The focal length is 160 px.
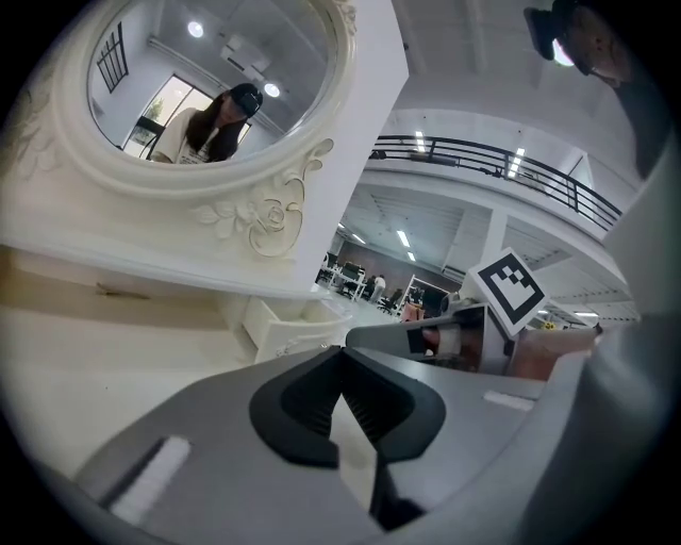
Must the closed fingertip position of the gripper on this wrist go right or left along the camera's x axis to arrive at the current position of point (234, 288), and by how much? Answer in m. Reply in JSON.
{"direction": "left", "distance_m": 0.133}

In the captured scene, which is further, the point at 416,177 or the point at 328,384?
the point at 416,177

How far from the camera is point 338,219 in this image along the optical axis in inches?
21.29

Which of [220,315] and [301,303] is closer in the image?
[220,315]

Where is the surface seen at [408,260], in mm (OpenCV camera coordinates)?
(2164, -370, 4912)

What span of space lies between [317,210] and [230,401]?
43.5 cm

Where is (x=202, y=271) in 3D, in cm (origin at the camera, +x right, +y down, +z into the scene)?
(-15.3, 0.0, 14.7)

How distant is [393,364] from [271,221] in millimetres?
297

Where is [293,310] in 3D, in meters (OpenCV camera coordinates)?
(-0.089, 0.073, 0.291)

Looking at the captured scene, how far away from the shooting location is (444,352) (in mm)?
117

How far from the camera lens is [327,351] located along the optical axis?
0.313ft

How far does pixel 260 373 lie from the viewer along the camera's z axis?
6.7cm

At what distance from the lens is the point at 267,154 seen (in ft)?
0.749

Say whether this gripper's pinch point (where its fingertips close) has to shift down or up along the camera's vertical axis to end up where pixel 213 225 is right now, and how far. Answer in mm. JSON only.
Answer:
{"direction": "up", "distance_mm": 131}

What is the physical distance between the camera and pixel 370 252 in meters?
5.068

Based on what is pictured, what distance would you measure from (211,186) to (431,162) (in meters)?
3.363

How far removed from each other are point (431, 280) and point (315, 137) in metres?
5.242

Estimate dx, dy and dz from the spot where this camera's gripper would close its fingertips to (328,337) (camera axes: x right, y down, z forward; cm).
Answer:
(-2.6, 4.4, 11.6)

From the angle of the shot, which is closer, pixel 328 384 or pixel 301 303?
pixel 328 384

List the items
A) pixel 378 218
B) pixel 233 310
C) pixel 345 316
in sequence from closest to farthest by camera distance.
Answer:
pixel 233 310 < pixel 345 316 < pixel 378 218

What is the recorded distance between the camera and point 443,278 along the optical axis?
4.505 meters

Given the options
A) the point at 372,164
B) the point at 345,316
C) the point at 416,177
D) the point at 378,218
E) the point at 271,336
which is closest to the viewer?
the point at 271,336

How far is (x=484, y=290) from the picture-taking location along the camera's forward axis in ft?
0.331

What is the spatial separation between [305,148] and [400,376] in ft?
1.268

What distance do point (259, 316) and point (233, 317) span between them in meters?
0.059

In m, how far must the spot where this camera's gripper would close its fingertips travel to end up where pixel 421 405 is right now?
0.068

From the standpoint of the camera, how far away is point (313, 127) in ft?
0.878
